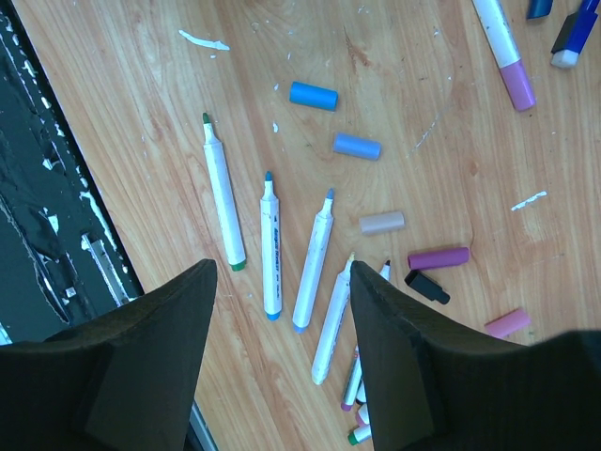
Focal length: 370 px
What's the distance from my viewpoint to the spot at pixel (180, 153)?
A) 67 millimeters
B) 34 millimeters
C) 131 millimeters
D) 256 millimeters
D
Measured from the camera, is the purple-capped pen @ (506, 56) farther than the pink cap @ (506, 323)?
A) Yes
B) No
B
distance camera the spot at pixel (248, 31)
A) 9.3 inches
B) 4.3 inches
A
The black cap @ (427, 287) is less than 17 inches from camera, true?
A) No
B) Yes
B
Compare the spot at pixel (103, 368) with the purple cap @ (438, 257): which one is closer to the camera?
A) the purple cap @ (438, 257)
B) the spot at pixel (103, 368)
B
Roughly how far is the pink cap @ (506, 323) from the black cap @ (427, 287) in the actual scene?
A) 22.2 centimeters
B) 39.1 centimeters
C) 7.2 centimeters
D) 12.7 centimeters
C
